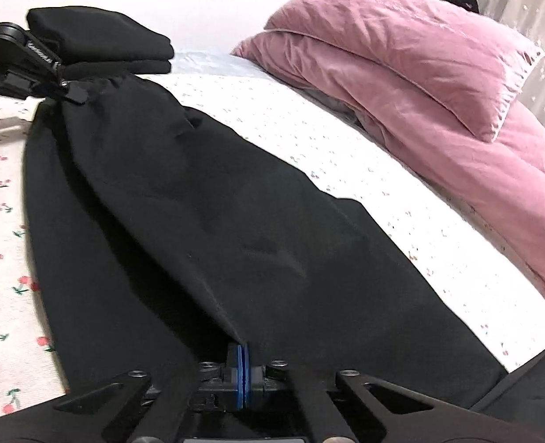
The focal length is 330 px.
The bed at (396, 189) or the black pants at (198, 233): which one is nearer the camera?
The black pants
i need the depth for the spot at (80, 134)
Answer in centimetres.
Approximately 24.8 cm
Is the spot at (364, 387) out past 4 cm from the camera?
Yes
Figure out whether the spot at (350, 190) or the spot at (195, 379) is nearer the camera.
The spot at (195, 379)
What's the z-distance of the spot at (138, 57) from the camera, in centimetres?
Approximately 51.0 cm
